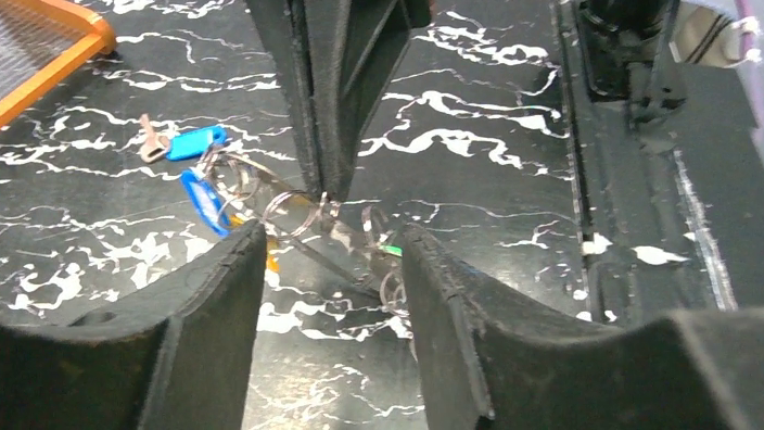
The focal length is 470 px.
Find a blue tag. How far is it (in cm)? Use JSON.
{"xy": [190, 144], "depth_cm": 35.4}
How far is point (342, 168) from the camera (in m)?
0.168
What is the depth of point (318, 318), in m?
0.275
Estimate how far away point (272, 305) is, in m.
0.281
